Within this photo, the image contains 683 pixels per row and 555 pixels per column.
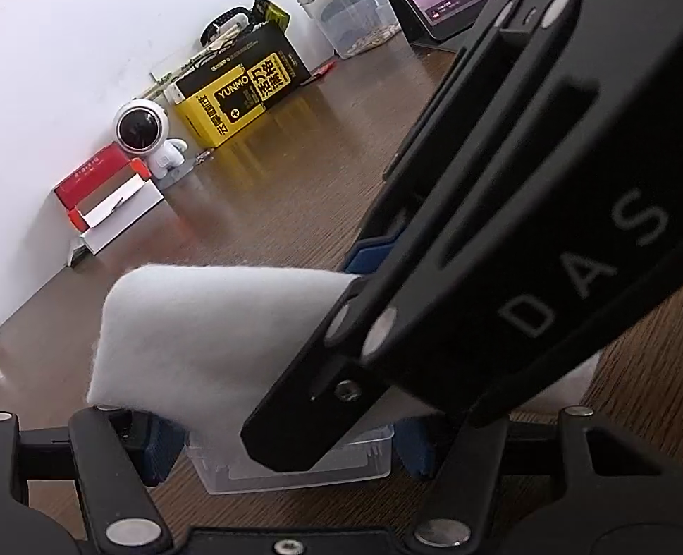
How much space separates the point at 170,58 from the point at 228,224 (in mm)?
438

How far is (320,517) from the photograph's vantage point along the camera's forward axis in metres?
0.14

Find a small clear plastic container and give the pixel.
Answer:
[273,482]

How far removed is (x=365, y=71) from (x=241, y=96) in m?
0.20

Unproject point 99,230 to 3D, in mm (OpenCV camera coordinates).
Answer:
(-283, -54, 570)

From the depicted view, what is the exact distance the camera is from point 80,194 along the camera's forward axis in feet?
1.84

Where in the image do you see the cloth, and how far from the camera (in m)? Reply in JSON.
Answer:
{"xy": [192, 338], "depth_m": 0.096}

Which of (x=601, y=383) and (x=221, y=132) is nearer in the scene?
(x=601, y=383)

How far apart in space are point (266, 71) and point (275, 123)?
0.14 meters

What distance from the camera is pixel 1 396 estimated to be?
369 millimetres

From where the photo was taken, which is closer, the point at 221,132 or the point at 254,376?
the point at 254,376

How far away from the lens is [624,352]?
0.13 meters

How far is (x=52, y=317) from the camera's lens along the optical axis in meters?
0.46

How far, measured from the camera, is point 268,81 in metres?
0.69

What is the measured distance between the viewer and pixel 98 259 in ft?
1.80

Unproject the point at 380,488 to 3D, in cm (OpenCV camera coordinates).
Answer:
(1.1, 5.8, 13.6)

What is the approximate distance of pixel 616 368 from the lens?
125 mm

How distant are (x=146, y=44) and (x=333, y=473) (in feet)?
2.33

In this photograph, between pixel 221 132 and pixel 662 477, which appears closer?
pixel 662 477
